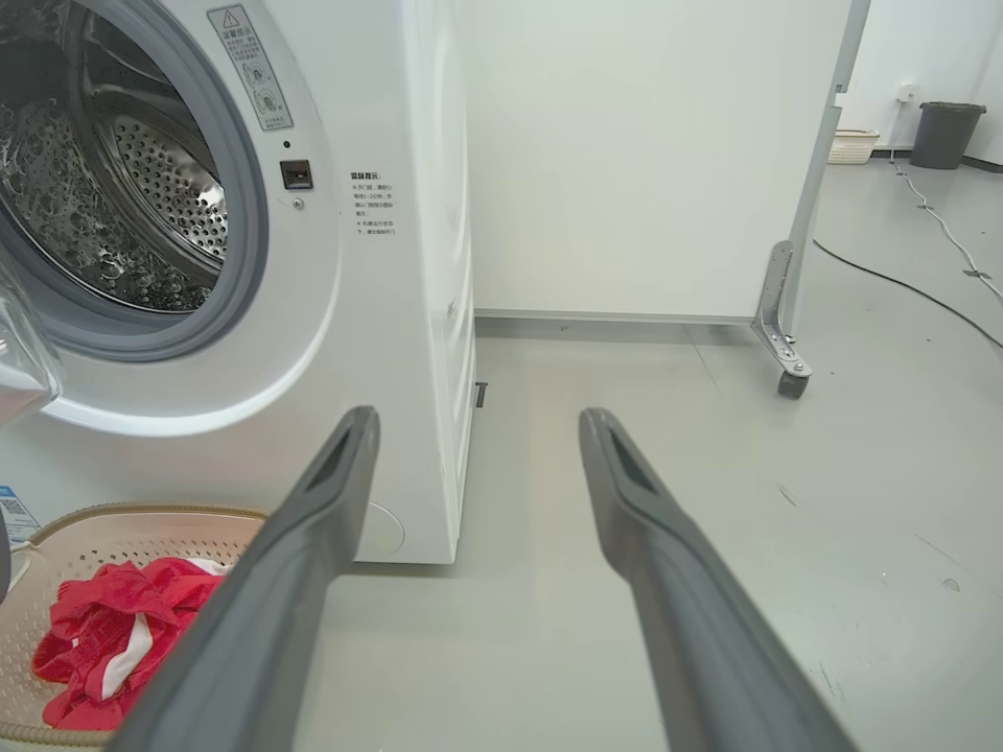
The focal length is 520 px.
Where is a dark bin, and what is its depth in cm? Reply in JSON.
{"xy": [948, 123], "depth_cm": 227.1}
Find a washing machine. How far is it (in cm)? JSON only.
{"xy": [214, 144], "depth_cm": 36.6}
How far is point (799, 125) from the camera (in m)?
0.780
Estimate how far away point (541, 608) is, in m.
0.582
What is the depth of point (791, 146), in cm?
80.1
